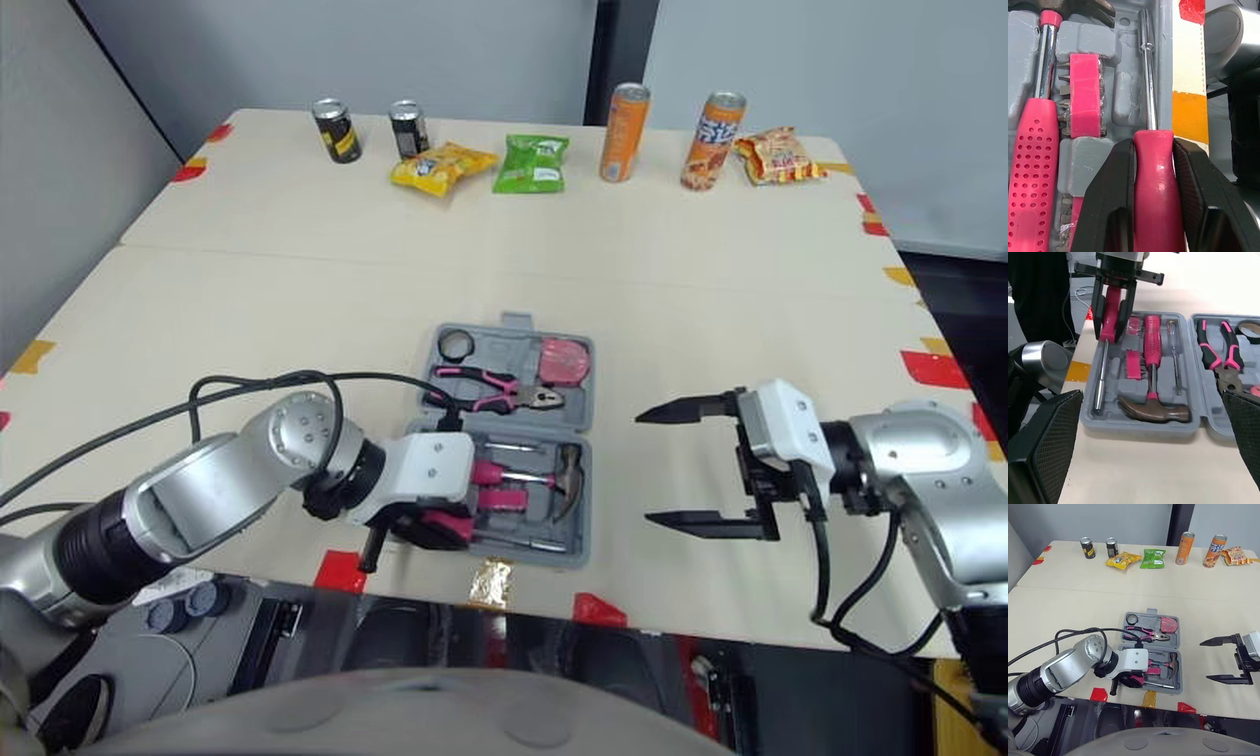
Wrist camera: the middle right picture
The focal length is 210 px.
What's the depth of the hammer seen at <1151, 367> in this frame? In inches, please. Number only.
9.7
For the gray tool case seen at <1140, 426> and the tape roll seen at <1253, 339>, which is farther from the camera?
tape roll
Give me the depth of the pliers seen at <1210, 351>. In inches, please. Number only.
10.2
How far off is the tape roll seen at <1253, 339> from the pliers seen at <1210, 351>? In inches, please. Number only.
2.9
